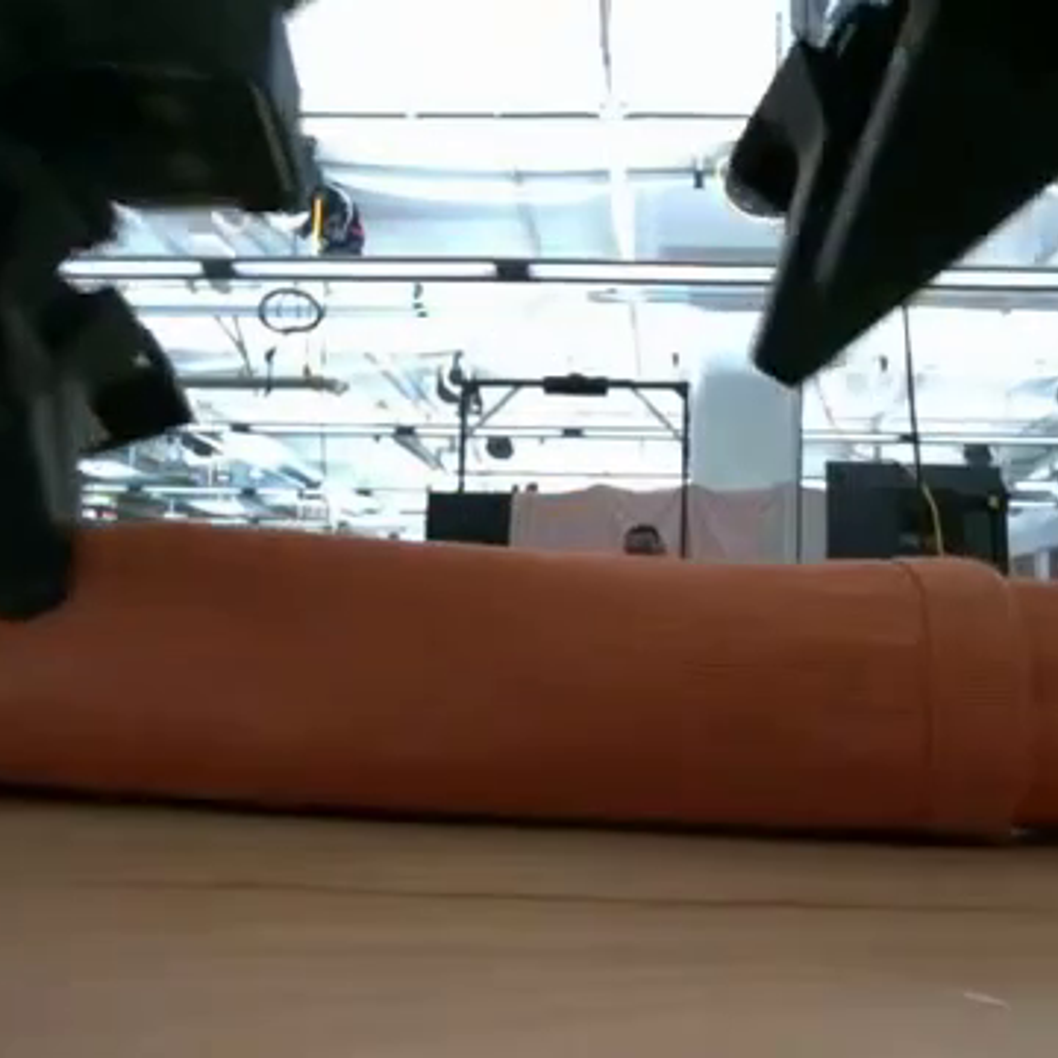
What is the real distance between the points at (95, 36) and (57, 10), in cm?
0.9
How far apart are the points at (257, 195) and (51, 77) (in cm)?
4.8
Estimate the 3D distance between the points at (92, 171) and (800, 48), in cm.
16.2
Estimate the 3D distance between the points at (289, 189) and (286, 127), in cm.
1.4
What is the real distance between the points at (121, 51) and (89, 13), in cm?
1.1
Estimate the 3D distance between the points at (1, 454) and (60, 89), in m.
0.083
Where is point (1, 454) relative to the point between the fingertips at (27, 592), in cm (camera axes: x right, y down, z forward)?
-0.2, -2.5, -0.4
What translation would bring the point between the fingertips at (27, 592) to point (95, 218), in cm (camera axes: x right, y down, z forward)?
-1.7, -8.5, 5.2
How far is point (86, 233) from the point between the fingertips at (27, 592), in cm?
10.1
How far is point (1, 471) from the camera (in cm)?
17.0
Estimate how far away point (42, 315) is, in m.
0.203
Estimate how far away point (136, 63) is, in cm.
19.4
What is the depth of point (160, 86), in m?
0.200
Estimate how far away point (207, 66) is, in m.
0.193
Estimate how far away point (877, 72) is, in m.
0.203
